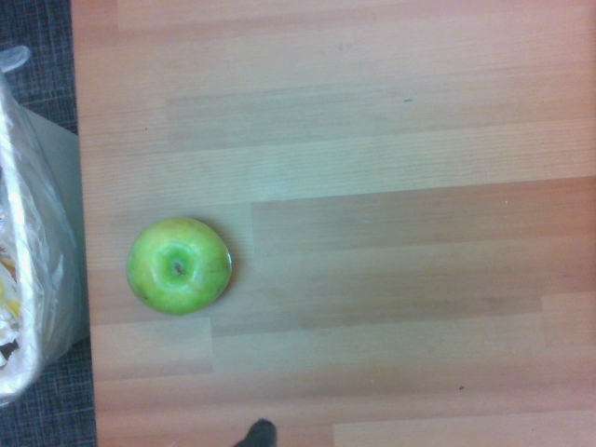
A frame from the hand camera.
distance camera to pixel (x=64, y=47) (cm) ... 108.9
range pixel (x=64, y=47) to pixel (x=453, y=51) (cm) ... 88.3
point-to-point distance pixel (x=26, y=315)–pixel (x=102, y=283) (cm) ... 9.9
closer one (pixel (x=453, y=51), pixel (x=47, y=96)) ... pixel (x=453, y=51)
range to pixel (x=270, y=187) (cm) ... 44.3
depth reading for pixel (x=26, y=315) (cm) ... 49.1
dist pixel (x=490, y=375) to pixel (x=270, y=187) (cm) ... 22.2
